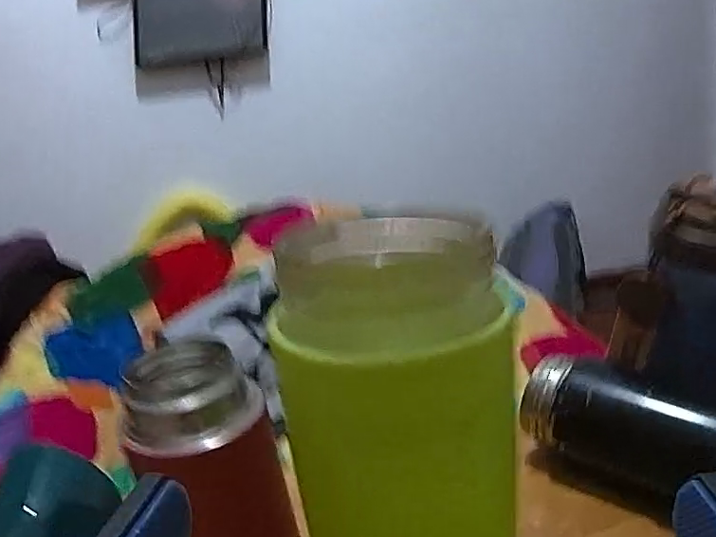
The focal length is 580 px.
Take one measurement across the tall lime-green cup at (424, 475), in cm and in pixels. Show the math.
Actual size ≈ 5.6 cm
Opposite edges: (298, 479), (516, 473)
Size in the image = √((516 - 298)² + (479 - 473)²) = 218 px
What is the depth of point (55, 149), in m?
1.479
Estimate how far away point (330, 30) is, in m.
1.661
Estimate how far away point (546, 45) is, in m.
1.920
